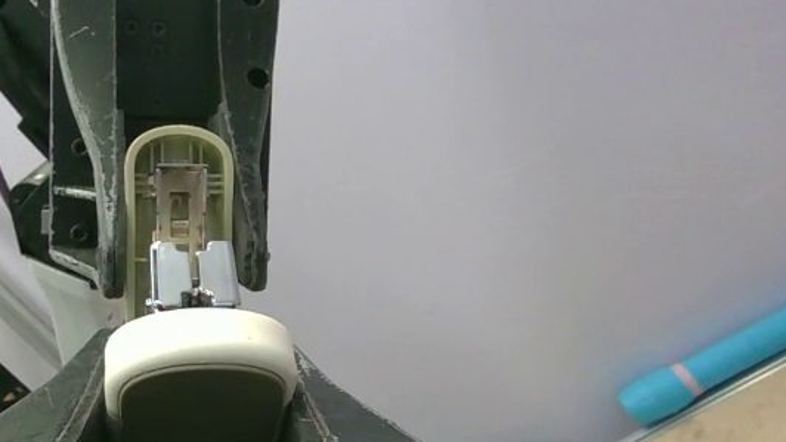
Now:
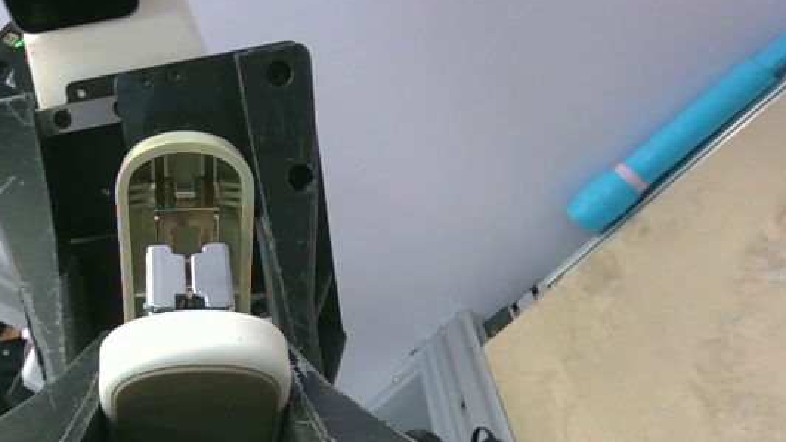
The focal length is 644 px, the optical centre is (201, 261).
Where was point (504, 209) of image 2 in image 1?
[555, 381]
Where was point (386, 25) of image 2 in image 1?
[480, 185]
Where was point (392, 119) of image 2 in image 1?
[466, 271]
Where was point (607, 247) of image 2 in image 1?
out of view
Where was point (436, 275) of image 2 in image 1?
[474, 432]
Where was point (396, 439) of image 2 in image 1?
on the gripper
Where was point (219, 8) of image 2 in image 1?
[330, 134]
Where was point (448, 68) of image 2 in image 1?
[529, 237]
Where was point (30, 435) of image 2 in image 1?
on the gripper
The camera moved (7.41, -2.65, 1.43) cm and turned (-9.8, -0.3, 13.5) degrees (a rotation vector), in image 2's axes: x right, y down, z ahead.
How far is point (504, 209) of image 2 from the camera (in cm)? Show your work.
In image 1: (555, 381)
Lens distortion: small
Corrected for the turn = (555, 381) rotated by (9.8, 0.3, -13.5) degrees = (563, 185)
Parallax in x = 563 - 504 = 59 px
Pixels from centre = 563 - 201 = 362 px
Depth = (focal length * move right - pixels from centre * move ahead) / parallax = (644 * 7.41 - 362 * 1.43) / 59 = (4772.04 - 517.66) / 59 = 4254.38 / 59 = 72.1 cm
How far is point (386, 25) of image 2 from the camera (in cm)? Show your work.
In image 1: (480, 185)
Lens distortion: small
Corrected for the turn = (480, 185) rotated by (9.8, 0.3, -13.5) degrees = (457, 3)
Parallax in x = 457 - 386 = 71 px
Pixels from centre = 457 - 201 = 256 px
Depth = (focal length * move right - pixels from centre * move ahead) / parallax = (644 * 7.41 - 256 * 1.43) / 71 = (4772.04 - 366.08) / 71 = 4405.96 / 71 = 62.1 cm
